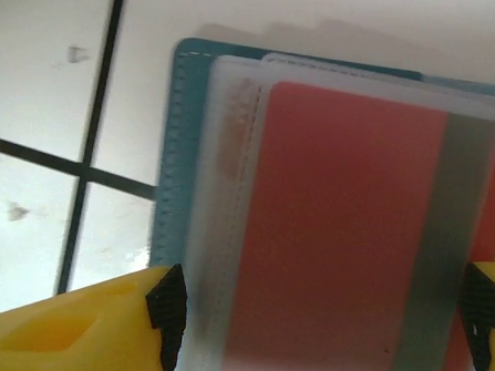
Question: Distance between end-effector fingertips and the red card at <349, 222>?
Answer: Around 0.6 inches, I'd say.

